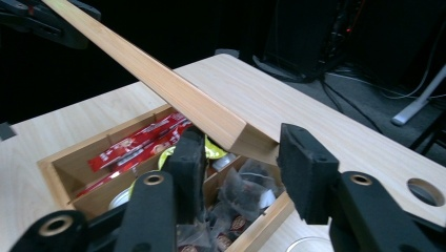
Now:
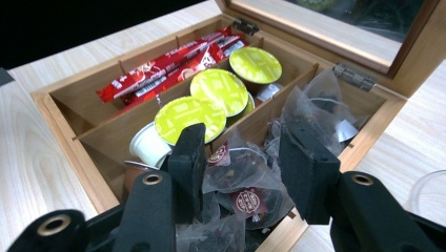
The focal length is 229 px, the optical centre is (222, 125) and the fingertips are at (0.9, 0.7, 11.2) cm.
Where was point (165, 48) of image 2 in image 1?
[144, 124]
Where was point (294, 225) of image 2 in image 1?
out of view
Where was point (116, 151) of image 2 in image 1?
[98, 209]
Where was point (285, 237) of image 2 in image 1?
out of view
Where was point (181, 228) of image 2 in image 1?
out of view
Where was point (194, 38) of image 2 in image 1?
[168, 114]
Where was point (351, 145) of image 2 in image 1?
[264, 213]
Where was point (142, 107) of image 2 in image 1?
[121, 176]
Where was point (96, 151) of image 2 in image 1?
[83, 210]
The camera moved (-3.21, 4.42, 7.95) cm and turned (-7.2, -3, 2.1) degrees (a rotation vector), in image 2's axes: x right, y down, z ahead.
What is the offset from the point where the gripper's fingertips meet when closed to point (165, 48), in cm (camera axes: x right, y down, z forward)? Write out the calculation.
In image 1: (144, 124)
Lens distortion: small
With the camera's turn undone = (144, 124) rotated by (7.2, 3, -2.1) degrees = (156, 98)
Parallax in y = 98 − 48 = 50 px
Pixels from centre = 98 − 125 = -27 px
Depth = (focal length × move down − pixels from centre × move ahead) / parallax = (229 × 4.42 − (-27) × 7.95) / 50 = (1012.18 − (-214.65)) / 50 = 1226.83 / 50 = 24.5 cm
Right of the camera = (x − centre x) × depth / focal length = (165 − 222) × 24.5 / 229 = -6.1 cm
Down from the camera = (y − centre y) × depth / focal length = (48 − 125) × 24.5 / 229 = -8.2 cm
Offset = (right, down, depth) − fingertips = (-6.1, -8.2, 24.5) − (0.9, 0.7, 11.2) = (-7.0, -8.9, 13.3) cm
Between the fingers? no
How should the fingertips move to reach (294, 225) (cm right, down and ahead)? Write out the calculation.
In image 1: out of view, so can't triangulate
Depth by eye ≈ 12.4 cm
Right of the camera = (x − centre x) × depth / focal length = (294 − 222) × 12.4 / 229 = 3.9 cm
Down from the camera = (y − centre y) × depth / focal length = (225 − 125) × 12.4 / 229 = 5.4 cm
Offset = (right, down, depth) − fingertips = (3.9, 5.4, 12.4) − (0.9, 0.7, 11.2) = (3.0, 4.7, 1.2) cm
Between the fingers? no
